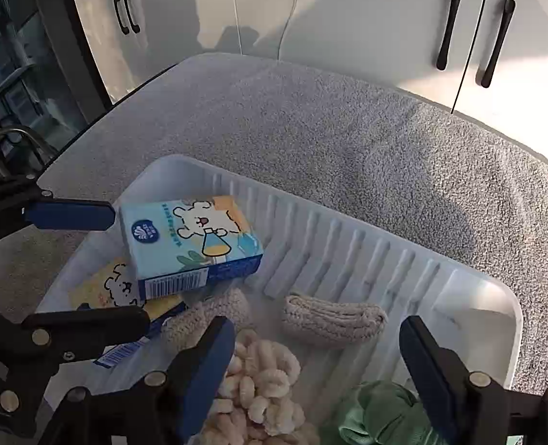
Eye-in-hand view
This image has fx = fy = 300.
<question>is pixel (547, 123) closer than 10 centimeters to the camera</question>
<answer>No.</answer>
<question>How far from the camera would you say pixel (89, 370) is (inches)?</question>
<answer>It's about 6.1 inches away.</answer>
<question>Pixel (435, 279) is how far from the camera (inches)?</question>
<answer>The camera is 5.7 inches from pixel (435, 279).</answer>
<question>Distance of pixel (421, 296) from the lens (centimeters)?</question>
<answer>It's 15.5 centimeters away.</answer>
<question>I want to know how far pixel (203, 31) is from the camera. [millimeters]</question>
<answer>Approximately 496 millimeters.</answer>
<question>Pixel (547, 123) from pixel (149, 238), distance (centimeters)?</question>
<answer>Straight line: 44.2 centimeters.</answer>
